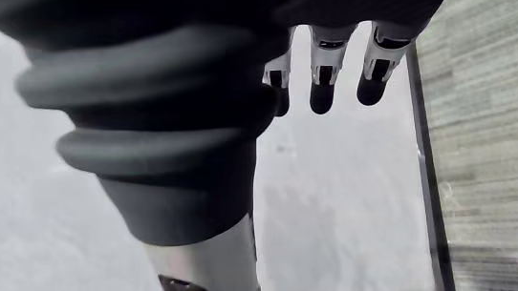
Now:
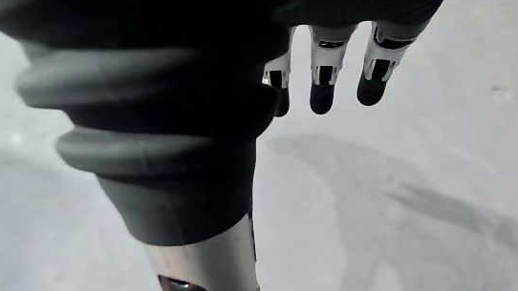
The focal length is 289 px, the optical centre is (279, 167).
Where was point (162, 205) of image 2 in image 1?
on the gripper
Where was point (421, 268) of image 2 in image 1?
out of view
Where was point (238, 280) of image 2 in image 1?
on the gripper
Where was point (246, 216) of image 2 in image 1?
on the gripper
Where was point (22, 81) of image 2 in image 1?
on the gripper
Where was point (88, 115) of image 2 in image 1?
on the gripper
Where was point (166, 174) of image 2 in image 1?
on the gripper
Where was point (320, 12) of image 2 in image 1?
on the gripper
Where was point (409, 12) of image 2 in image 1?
on the gripper
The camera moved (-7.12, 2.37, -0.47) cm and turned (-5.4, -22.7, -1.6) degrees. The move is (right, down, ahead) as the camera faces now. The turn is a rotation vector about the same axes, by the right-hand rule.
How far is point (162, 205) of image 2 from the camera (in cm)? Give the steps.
In image 1: it moves with the camera, so can't triangulate
Estimated depth ≈ 5.4 cm
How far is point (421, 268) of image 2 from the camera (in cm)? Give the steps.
In image 1: out of view, so can't triangulate
Estimated depth ≈ 23.1 cm
